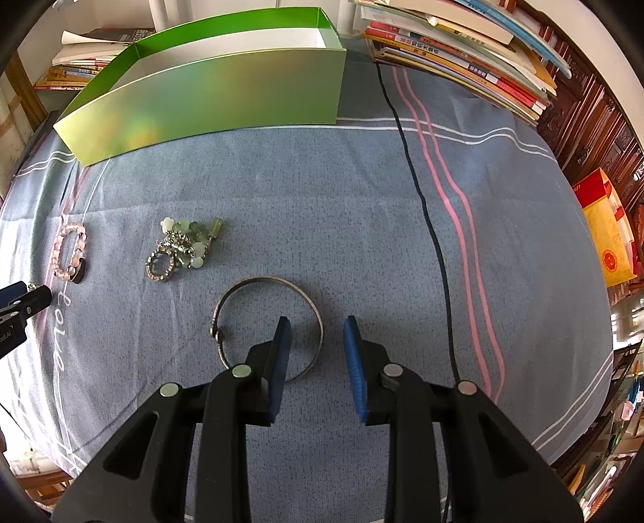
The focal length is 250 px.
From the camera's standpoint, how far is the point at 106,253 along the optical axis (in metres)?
0.134

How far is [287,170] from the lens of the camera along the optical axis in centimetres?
16.6

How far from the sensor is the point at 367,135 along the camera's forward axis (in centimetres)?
18.5

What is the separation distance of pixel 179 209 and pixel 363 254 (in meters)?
0.127

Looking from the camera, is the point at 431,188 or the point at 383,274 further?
the point at 431,188

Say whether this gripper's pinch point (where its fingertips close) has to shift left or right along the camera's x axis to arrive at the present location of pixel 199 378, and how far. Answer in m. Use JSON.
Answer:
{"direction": "left", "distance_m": 0.066}

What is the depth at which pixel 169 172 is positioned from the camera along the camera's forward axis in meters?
0.161

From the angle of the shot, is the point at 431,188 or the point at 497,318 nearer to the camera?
the point at 497,318

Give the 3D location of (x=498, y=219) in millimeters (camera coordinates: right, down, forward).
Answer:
(149, -35, 164)

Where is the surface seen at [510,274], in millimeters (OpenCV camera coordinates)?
(146, 10, 147)

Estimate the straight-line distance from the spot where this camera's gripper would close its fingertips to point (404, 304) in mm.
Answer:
50

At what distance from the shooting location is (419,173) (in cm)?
17.3

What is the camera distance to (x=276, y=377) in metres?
0.080

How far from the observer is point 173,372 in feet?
0.369

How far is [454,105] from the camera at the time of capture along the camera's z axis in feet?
0.690

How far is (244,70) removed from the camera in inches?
5.01

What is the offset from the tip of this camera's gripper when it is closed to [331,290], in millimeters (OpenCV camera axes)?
(6, -21, 7)

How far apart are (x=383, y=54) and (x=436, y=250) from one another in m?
0.262

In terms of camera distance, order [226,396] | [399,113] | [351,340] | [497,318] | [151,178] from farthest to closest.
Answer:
[399,113]
[151,178]
[497,318]
[351,340]
[226,396]

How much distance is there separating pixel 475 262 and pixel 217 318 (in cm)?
16.9

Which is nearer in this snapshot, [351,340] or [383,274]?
[351,340]

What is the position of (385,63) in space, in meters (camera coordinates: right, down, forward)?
(0.086, -0.255, 0.235)

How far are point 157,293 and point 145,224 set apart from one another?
0.054 metres

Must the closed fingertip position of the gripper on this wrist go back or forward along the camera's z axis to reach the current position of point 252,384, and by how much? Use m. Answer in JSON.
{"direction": "back", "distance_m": 0.057}

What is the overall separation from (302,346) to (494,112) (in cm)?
35.6

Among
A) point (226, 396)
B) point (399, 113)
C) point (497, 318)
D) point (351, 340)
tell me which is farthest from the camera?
point (399, 113)

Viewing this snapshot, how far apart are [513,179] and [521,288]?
4.63 inches
